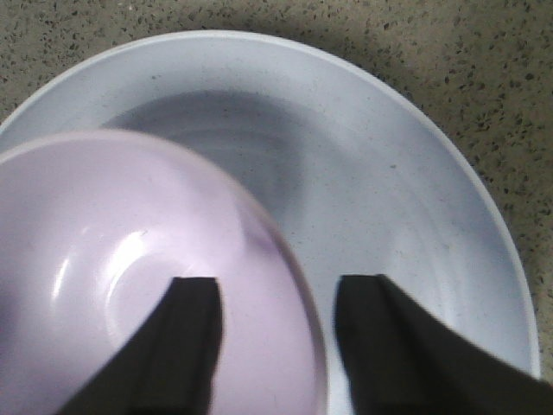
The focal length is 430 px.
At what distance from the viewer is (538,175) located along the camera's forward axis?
16.5cm

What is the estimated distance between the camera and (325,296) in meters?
0.167

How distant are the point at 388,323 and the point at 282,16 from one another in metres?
0.141

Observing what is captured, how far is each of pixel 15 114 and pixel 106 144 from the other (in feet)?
0.187

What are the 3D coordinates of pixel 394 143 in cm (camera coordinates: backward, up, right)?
(-15.5, 1.9, 4.2)

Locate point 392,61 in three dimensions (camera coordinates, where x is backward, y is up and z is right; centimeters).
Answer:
(-17.5, 5.4, 4.6)

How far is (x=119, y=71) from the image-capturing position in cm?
16.5

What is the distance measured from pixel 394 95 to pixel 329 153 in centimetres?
3.2

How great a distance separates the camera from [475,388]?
6.4cm

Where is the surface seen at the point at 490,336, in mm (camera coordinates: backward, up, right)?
(-147, -48, 72)

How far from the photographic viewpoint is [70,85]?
16.6 cm

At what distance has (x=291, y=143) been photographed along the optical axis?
169 millimetres

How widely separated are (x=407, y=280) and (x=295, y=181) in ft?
0.185

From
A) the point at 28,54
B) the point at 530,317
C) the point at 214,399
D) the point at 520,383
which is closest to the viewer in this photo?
the point at 520,383

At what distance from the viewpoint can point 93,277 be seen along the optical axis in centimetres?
16.8

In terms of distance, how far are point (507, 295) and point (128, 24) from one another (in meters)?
0.188

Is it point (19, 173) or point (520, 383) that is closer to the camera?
point (520, 383)

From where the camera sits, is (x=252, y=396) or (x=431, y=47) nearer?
(x=252, y=396)

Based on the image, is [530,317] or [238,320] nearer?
[530,317]

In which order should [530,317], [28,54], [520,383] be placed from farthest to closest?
[28,54] → [530,317] → [520,383]

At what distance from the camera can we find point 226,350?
16.2 cm

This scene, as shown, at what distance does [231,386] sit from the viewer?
15.9 centimetres

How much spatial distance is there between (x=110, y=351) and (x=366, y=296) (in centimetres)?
11.7
